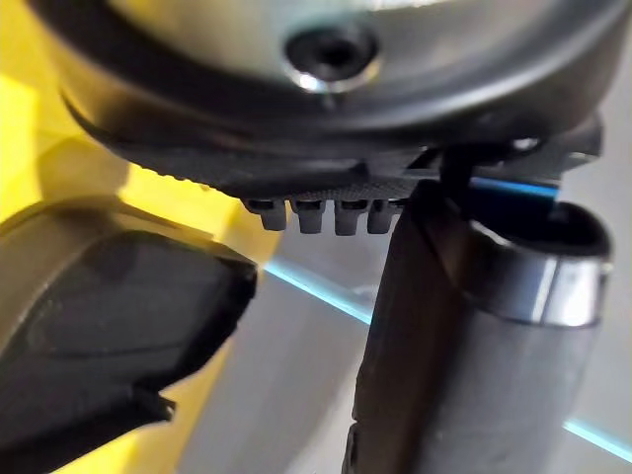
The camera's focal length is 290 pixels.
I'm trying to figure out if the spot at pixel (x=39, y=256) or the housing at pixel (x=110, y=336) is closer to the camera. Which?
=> the spot at pixel (x=39, y=256)
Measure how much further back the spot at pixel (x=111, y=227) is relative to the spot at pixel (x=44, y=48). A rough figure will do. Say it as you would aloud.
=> nine centimetres
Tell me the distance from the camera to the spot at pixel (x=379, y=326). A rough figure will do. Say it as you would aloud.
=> eight centimetres
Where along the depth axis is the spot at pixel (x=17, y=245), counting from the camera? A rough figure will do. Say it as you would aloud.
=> eleven centimetres
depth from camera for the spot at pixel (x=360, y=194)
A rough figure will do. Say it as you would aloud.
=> eight centimetres
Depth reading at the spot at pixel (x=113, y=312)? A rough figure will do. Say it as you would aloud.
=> sixteen centimetres
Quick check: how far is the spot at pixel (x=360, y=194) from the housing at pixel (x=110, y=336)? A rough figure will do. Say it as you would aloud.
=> seventeen centimetres
